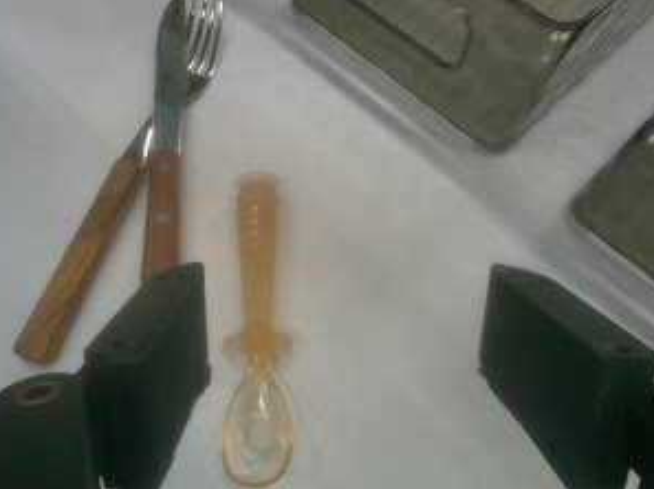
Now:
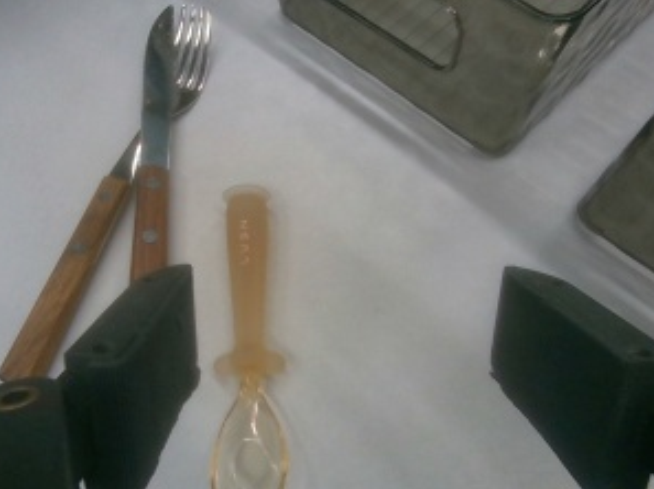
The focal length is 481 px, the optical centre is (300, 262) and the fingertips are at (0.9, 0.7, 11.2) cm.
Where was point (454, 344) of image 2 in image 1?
[449, 331]
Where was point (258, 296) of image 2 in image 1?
[267, 280]
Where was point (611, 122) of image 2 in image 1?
[605, 123]
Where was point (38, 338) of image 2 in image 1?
[52, 314]
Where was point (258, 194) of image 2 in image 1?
[268, 182]
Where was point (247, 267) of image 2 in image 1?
[257, 252]
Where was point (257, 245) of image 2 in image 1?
[266, 230]
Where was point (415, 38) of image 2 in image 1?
[421, 34]
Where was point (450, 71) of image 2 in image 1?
[457, 69]
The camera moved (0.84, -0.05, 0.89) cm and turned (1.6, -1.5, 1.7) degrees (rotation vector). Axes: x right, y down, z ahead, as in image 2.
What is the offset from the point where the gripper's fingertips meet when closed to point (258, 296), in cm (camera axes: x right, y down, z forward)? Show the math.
Match in image 1: (267, 280)
Lens distortion: small
With the camera's turn undone = (267, 280) rotated by (-1.6, 1.5, -1.7) degrees = (280, 294)
Shift in x = 280 − 258 = 22 px
Pixels from centre = 280 − 300 = -20 px
Depth = (focal length × move right − pixels from centre × move ahead) ÷ shift = (481 × 0.84 − (-20) × 0.89) ÷ 22 = (404.04 − (-17.8)) ÷ 22 = 421.84 ÷ 22 = 19.2 cm
Right of the camera = (x − centre x) × depth ÷ focal length = (258 − 300) × 19.2 ÷ 481 = -1.7 cm
Down from the camera = (y − centre y) × depth ÷ focal length = (296 − 262) × 19.2 ÷ 481 = 1.4 cm
Offset = (right, down, depth) − fingertips = (-1.7, 1.4, 19.2) − (0.9, 0.7, 11.2) = (-2.6, 0.7, 8.0) cm
Would the fingertips close on that exact spot? no
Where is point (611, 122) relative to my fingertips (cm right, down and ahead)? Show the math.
Match in image 1: (605, 123)
Lens distortion: small
With the camera's turn undone = (605, 123) rotated by (-1.6, 1.5, -1.7) degrees = (616, 126)
Shift in x = 616 − 611 = 5 px, too small to triangulate
Depth by eye ≈ 21.9 cm
Right of the camera ≈ 14.3 cm
Down from the camera ≈ -6.5 cm
Offset = (right, down, depth) − fingertips = (14.3, -6.5, 21.9) − (0.9, 0.7, 11.2) = (13.4, -7.2, 10.7) cm
Would the fingertips close on that exact spot? no
